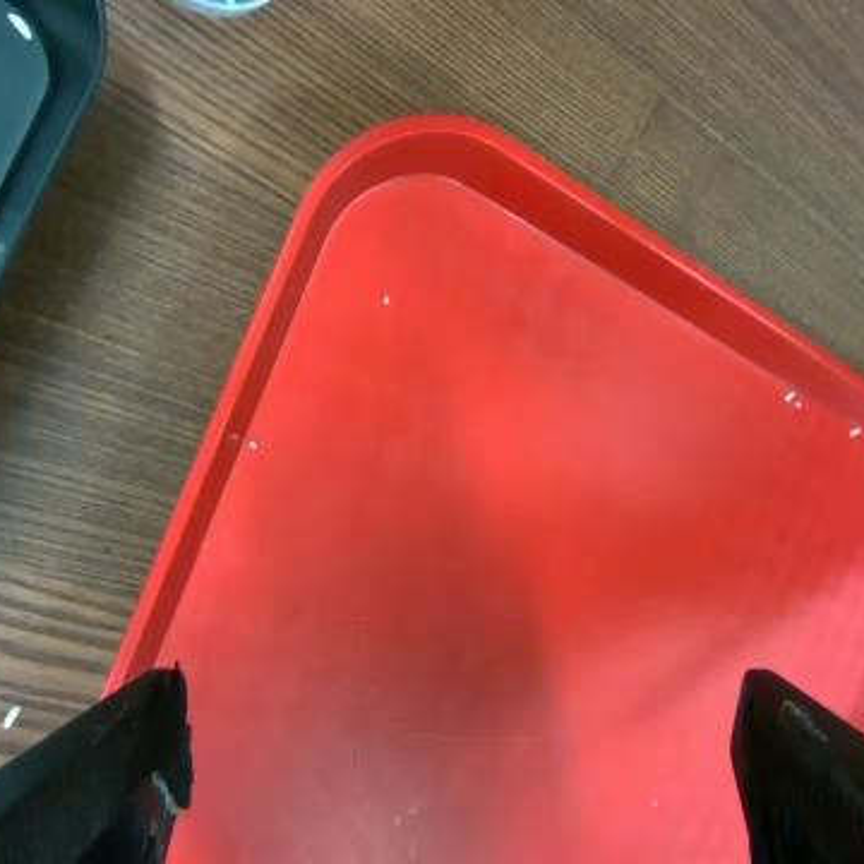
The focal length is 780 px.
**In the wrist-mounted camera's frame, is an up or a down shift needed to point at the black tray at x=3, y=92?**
Up.

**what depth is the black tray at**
0.177 meters.

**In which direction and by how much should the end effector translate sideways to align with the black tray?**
0.106 meters to the left.

